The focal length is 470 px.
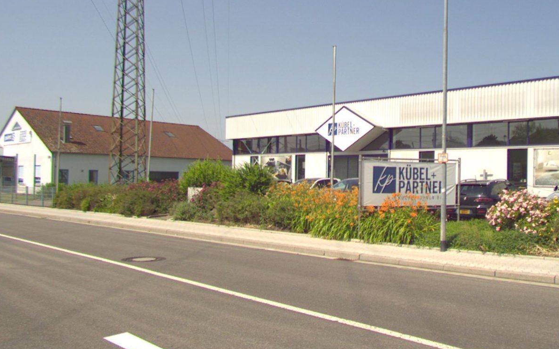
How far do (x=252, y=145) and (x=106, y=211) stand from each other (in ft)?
81.8

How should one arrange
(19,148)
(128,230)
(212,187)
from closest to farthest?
(128,230) → (212,187) → (19,148)

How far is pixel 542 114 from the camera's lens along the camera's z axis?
78.5ft

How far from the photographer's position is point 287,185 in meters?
17.3

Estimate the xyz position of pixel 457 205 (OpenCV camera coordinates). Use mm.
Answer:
(5196, 874, 13091)

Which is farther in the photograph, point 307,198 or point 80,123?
point 80,123

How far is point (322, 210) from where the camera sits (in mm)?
13416

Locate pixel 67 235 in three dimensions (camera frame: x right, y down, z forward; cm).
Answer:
(-613, 173, 1466)

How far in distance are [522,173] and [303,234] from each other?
2365 centimetres

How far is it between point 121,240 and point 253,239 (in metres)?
3.58

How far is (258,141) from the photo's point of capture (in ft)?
156

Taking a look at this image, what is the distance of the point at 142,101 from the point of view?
43713 millimetres

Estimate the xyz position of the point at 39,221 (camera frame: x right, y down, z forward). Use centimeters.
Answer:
(-968, 185, 2052)

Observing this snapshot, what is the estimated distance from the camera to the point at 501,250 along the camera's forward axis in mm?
9393

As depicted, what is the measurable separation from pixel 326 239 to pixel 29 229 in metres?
10.2

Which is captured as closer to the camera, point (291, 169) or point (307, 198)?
point (307, 198)

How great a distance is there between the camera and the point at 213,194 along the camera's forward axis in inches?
727

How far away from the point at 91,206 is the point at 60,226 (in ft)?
19.4

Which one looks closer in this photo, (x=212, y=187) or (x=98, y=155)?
(x=212, y=187)

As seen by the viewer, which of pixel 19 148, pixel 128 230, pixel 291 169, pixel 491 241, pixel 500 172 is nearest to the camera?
pixel 491 241

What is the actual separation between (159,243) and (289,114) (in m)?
27.6

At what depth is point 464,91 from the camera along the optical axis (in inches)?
1079

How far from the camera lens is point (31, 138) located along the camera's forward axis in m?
48.7
